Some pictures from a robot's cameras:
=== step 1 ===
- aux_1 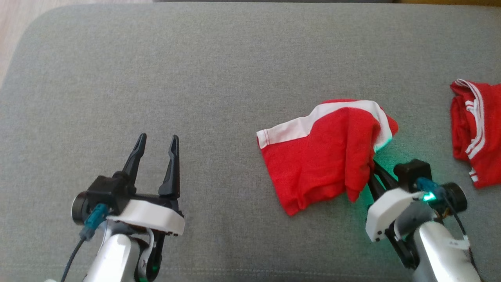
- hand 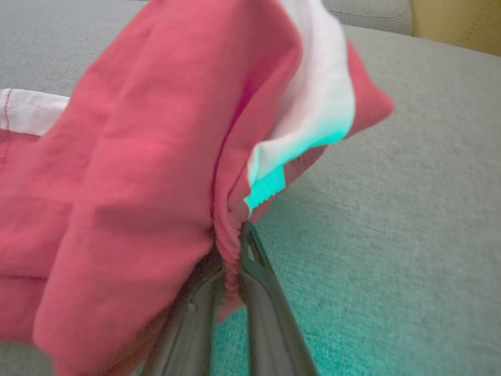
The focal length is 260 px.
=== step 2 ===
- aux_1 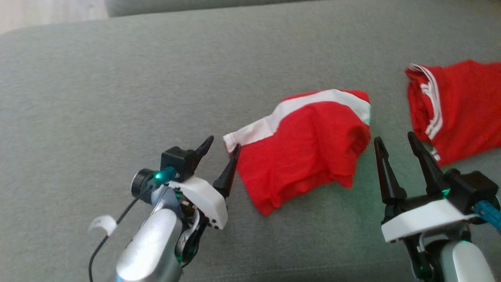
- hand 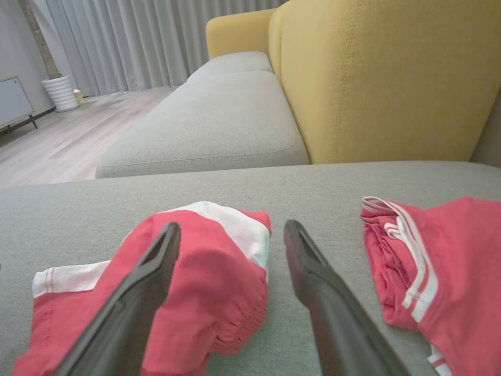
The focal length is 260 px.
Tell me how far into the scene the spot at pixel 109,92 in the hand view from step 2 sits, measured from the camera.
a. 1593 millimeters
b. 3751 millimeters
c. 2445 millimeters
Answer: b
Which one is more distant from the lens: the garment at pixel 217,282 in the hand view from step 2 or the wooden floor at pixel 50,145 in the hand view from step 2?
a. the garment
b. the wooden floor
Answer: b
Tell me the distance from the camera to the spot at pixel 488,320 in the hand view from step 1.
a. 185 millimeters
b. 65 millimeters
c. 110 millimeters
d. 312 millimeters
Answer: c
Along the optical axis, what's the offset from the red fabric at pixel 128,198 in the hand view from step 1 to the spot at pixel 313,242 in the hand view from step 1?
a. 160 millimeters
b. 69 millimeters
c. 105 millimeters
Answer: b
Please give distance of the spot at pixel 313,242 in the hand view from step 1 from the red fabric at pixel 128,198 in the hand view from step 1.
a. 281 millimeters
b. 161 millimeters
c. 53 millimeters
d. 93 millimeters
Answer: d
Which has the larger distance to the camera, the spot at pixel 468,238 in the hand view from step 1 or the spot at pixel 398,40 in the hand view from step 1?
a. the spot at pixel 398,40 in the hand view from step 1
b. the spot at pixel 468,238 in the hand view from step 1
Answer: a
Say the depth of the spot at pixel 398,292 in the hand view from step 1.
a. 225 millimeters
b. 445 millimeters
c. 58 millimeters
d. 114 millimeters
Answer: d
